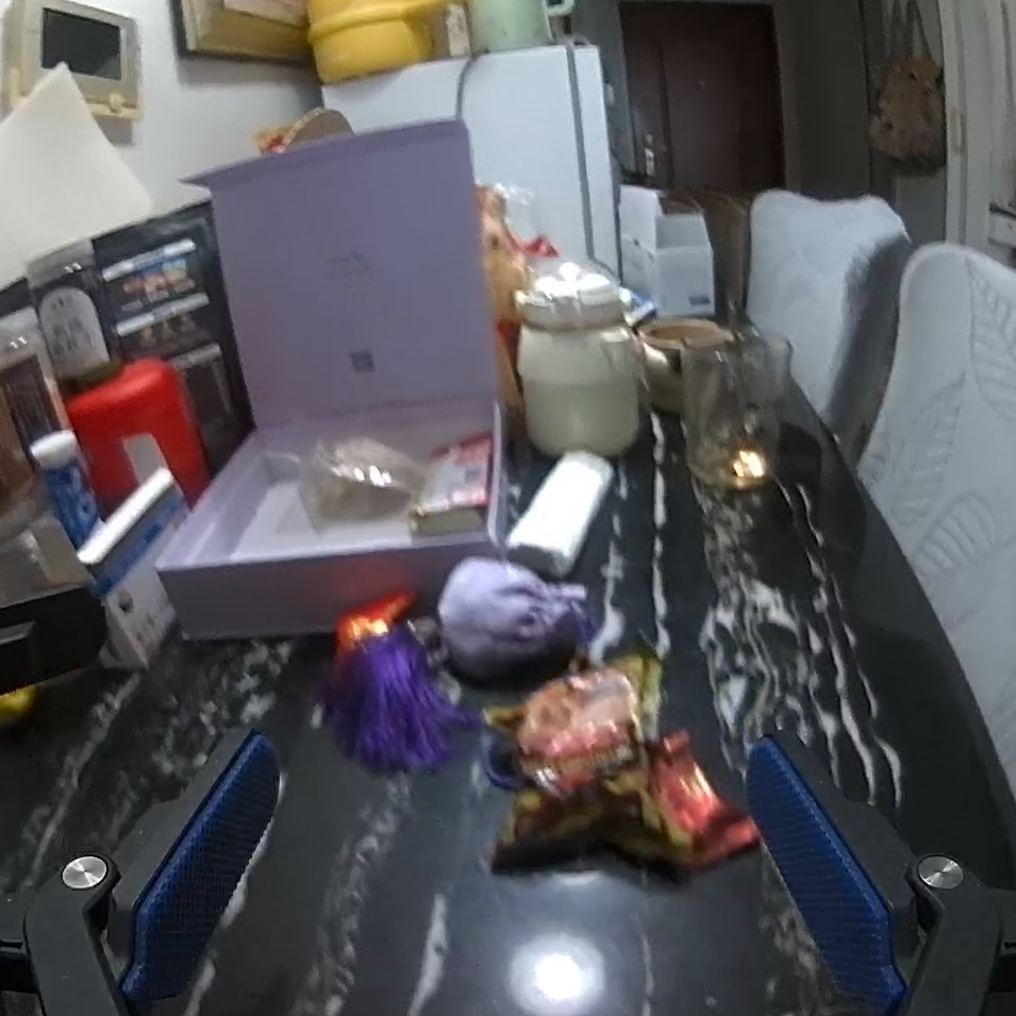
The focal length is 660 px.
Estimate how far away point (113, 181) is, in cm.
57.2
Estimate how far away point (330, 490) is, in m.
0.503
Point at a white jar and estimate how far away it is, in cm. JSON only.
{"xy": [577, 344], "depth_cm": 48.2}
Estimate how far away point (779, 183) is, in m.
3.237
